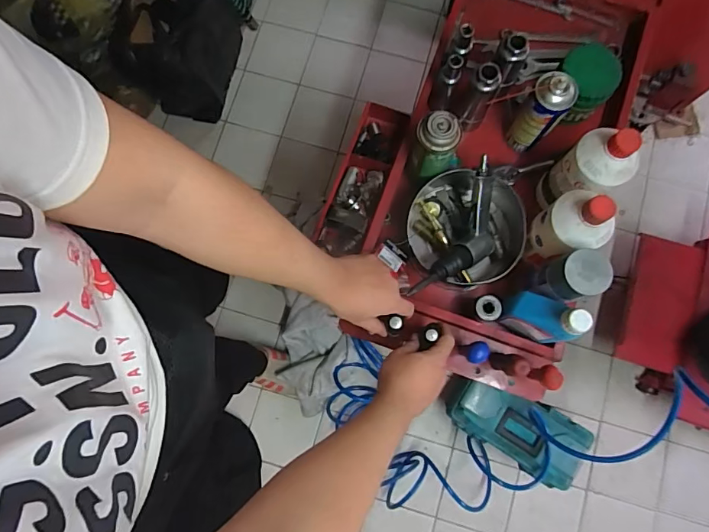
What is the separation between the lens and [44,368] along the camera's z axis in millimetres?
273

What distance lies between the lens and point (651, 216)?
1560 mm

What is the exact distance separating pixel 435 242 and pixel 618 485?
3.811 ft

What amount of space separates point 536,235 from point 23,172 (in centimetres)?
65.8

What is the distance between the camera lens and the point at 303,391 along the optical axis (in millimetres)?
1321

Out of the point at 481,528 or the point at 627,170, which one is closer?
the point at 627,170

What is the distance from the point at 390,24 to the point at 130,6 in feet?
2.88

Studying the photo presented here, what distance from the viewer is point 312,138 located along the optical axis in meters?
1.60

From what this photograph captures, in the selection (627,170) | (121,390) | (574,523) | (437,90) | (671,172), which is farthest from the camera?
(671,172)

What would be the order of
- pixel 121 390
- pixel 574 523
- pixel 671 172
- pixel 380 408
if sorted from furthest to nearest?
1. pixel 671 172
2. pixel 574 523
3. pixel 380 408
4. pixel 121 390

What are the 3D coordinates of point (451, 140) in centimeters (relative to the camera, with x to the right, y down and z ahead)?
(14.1, -18.3, 66.6)

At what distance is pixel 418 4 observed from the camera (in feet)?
5.63

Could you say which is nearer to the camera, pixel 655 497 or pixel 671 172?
pixel 655 497

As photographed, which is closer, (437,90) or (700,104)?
(437,90)

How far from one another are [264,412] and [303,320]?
313 mm

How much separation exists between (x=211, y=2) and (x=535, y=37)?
925 mm

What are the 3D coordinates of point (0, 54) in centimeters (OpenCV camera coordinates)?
(-17.5, -10.4, 22.6)

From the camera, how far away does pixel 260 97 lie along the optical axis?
1623mm

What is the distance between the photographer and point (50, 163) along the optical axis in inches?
10.42

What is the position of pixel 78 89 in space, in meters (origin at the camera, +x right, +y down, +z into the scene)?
(-0.164, -0.105, 0.273)

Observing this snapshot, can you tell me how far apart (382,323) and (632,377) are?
1.19 meters

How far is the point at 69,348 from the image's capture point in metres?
0.29

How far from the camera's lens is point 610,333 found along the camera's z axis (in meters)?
1.44
